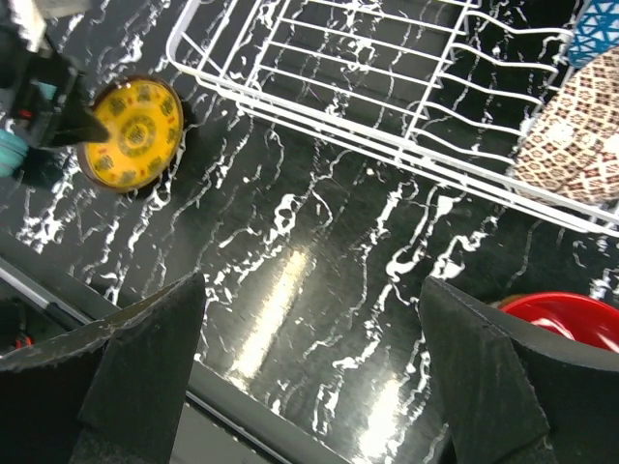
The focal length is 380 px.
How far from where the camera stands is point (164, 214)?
1.442ft

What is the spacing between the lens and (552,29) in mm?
363

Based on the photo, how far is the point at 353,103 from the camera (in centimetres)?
40.3

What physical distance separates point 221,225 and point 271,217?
58 mm

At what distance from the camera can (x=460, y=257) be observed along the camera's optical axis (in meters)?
0.349

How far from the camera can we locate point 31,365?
0.065 meters

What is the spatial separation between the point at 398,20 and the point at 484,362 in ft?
1.361

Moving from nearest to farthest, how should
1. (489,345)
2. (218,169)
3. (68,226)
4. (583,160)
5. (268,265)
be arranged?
(489,345)
(583,160)
(268,265)
(218,169)
(68,226)

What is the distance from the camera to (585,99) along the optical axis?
0.968 feet

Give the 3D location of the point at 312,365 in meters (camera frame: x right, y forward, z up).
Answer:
(-0.001, 0.367, -0.126)

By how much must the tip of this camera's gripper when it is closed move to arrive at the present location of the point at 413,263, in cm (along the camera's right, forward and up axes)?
(9.7, 21.0, -0.6)

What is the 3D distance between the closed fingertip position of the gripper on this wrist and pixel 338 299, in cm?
22.8

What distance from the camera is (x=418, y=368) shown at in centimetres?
34.2

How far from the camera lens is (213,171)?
0.433m

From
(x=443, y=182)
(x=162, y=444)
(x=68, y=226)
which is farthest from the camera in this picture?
(x=68, y=226)

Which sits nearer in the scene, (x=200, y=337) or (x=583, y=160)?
(x=583, y=160)

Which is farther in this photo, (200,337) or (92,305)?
(92,305)

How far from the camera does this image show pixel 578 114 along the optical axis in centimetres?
30.3

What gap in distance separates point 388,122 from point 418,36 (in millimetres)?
100

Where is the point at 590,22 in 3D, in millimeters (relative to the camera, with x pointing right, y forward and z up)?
(240, 325, 185)

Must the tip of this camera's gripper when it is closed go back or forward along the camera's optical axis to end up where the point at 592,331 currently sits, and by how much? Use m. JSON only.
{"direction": "forward", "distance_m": 0.102}

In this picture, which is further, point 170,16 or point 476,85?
point 170,16

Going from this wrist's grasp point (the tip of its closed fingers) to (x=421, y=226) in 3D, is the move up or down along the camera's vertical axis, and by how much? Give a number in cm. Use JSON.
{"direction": "up", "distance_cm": 2.9}

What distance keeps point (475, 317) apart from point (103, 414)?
0.295ft

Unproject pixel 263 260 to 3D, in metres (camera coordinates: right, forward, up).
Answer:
(-0.052, 0.398, -0.025)

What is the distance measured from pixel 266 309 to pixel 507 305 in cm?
23.2

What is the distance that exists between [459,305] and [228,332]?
0.325 meters
